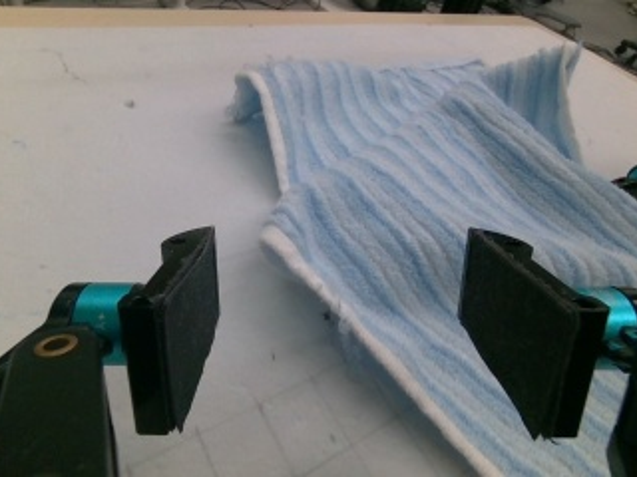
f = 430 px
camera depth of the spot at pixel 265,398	14 cm.
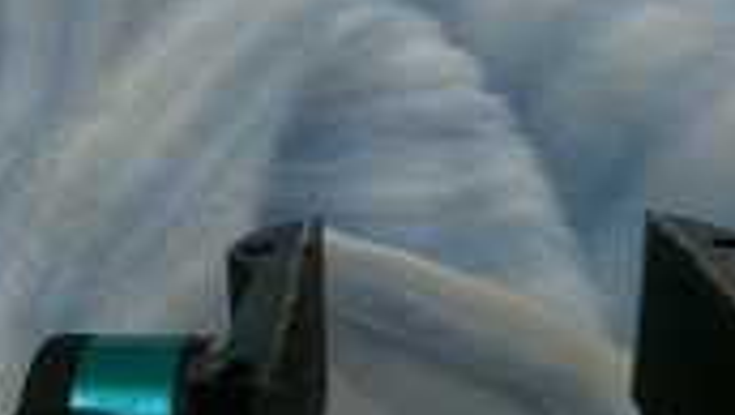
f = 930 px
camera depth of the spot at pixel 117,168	14 cm.
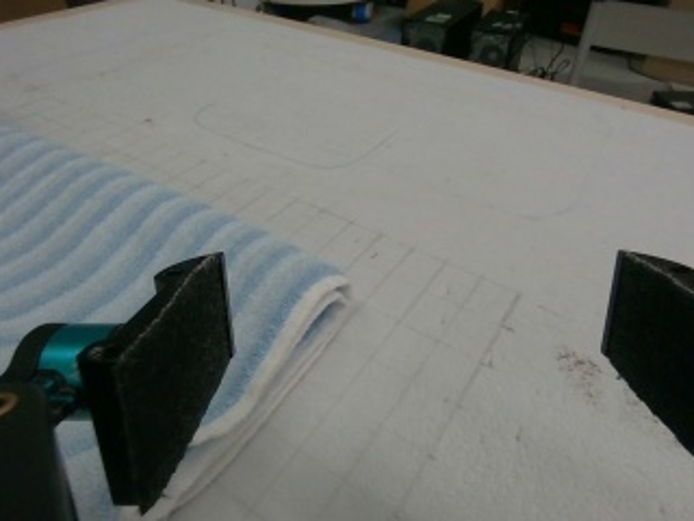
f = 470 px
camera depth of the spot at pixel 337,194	28 cm.
